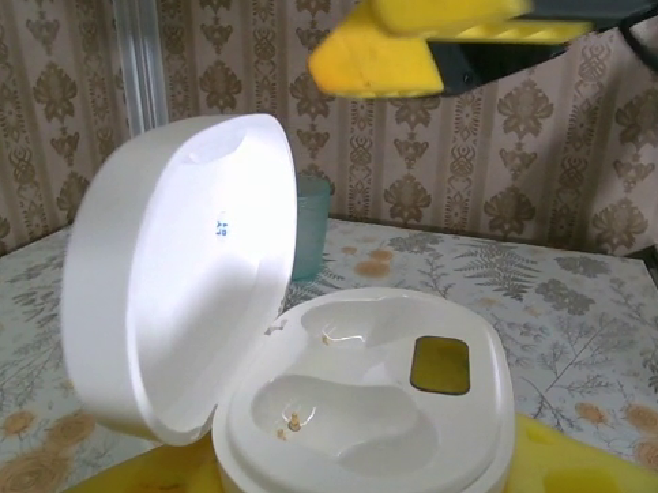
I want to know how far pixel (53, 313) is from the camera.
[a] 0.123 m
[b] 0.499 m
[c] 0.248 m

b

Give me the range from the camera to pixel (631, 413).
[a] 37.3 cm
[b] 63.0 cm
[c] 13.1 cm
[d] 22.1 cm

a

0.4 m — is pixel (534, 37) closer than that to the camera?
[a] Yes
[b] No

a

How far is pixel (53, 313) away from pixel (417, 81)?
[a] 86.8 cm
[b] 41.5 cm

b

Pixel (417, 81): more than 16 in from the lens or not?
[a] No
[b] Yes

a

